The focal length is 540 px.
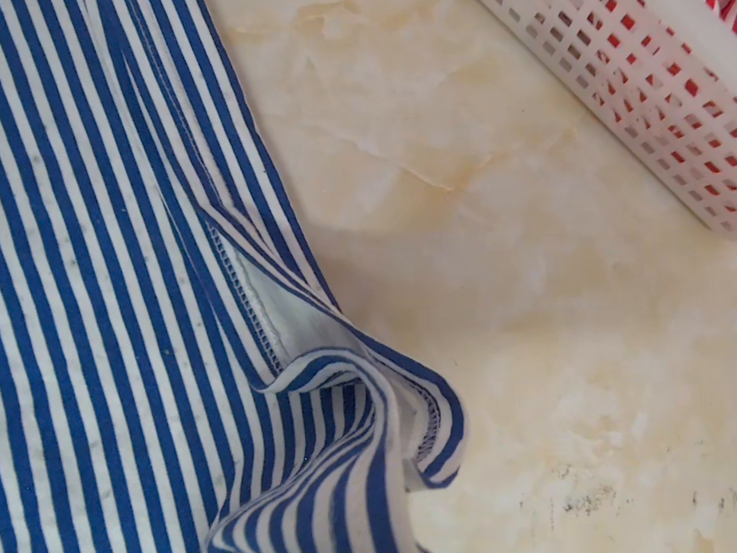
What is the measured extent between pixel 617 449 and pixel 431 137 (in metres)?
0.164

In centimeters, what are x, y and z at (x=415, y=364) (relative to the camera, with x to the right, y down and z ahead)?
(2.1, 3.6, 22.7)

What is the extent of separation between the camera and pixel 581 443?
23.3 cm

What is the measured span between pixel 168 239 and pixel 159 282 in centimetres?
1.7

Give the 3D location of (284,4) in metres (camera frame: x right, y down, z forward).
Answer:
(-0.036, -0.115, 0.266)

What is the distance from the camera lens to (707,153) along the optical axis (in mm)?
209

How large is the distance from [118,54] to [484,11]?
168 millimetres

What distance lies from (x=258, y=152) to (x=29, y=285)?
10.0 cm

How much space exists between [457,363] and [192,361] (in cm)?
11.0

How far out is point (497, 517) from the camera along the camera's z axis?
0.732ft

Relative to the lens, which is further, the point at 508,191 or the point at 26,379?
the point at 508,191

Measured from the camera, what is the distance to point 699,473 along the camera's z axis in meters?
0.234

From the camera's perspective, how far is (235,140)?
246 millimetres

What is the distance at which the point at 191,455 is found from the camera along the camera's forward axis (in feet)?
0.705

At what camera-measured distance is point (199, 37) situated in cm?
25.6

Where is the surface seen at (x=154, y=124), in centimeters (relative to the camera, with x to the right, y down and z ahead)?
(-8.6, -5.7, 24.5)

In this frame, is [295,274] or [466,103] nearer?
[295,274]

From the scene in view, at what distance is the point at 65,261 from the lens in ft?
0.757

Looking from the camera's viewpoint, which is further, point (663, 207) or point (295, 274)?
point (663, 207)

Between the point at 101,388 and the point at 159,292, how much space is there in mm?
40

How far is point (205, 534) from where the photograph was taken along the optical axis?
208mm
